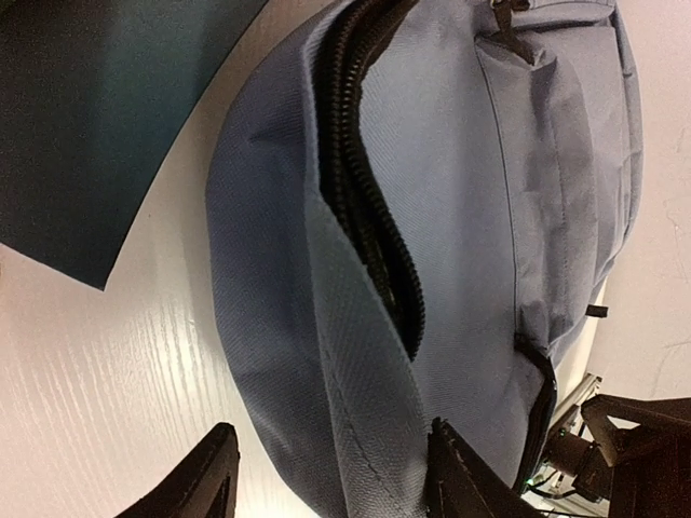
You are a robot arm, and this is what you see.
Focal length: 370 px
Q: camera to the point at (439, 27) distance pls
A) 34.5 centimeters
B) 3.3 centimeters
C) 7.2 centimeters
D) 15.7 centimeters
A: D
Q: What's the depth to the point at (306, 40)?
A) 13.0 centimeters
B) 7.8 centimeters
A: B
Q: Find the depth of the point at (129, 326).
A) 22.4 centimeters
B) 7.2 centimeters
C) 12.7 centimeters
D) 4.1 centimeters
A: C
